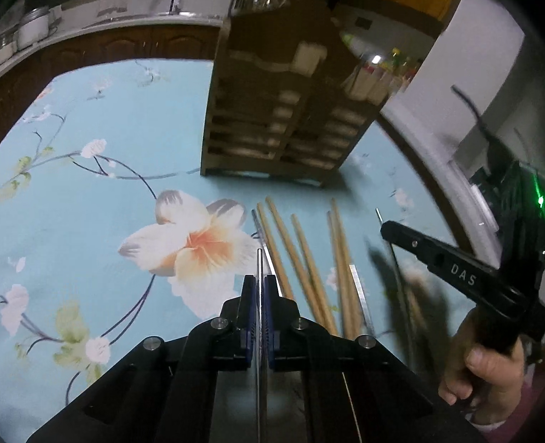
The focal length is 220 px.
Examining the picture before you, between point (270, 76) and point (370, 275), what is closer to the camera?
point (270, 76)

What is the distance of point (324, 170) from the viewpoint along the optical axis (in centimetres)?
22.5

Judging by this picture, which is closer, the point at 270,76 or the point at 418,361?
the point at 270,76

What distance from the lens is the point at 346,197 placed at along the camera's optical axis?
0.821 feet

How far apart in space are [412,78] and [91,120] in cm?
125.5

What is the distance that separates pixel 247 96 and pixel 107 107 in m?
0.23

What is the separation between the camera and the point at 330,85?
0.14 meters

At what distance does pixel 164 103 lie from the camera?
24.4 cm

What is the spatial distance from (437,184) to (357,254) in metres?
0.35

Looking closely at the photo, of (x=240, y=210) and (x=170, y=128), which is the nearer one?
(x=240, y=210)

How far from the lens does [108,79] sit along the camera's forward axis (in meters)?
0.25

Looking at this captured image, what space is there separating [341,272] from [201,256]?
0.12m

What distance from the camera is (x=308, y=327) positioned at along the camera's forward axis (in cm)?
7.5

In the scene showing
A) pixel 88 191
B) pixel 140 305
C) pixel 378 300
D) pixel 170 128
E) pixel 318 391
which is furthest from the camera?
pixel 170 128

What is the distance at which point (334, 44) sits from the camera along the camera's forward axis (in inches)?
6.12

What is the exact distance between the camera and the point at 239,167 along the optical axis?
20.0 centimetres

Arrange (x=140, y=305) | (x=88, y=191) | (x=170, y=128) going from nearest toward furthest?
(x=140, y=305), (x=88, y=191), (x=170, y=128)

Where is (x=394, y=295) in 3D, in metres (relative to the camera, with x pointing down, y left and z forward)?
(0.076, -0.128, 0.194)

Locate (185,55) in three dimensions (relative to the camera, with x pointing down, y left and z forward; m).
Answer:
(-0.860, 0.424, 0.820)

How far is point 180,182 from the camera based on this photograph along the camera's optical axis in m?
0.18

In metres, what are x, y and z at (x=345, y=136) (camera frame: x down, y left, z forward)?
(-0.080, -0.069, 0.188)

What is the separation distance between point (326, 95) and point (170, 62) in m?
0.40

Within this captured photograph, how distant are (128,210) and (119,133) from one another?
0.378ft
